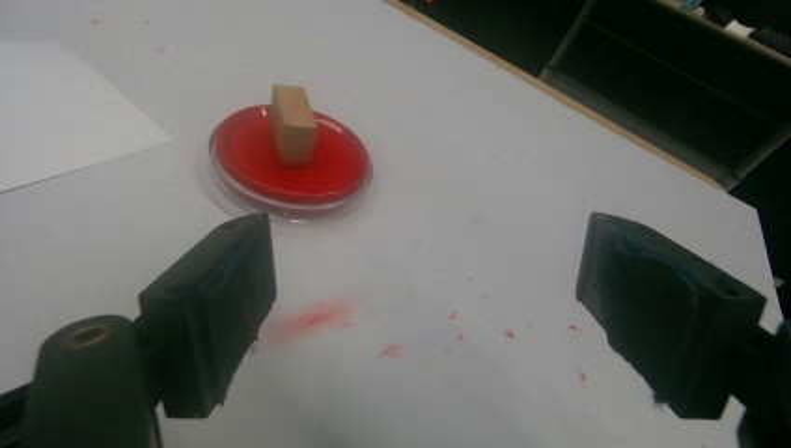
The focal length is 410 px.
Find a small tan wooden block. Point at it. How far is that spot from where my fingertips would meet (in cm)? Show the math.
Where the fingertips would meet: at (426, 247), depth ~ 11.2 cm
Small tan wooden block: at (291, 126), depth ~ 17.6 cm
Forward = object depth - fingertip depth = 17.6 - 11.2 = 6.4 cm
Right of the fingertips ~ -5.3 cm
Down from the fingertips ~ -4.9 cm
Total distance = sqrt(forward**2 + right**2 + down**2) = sqrt(6.4**2 + (-5.3)**2 + (-4.9)**2) = 9.6 cm
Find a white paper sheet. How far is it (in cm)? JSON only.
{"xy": [58, 112], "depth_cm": 18.8}
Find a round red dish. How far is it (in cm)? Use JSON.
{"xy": [290, 174], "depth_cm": 18.8}
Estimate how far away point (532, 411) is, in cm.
16.0
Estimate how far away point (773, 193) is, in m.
1.386
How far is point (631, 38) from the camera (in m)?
1.403
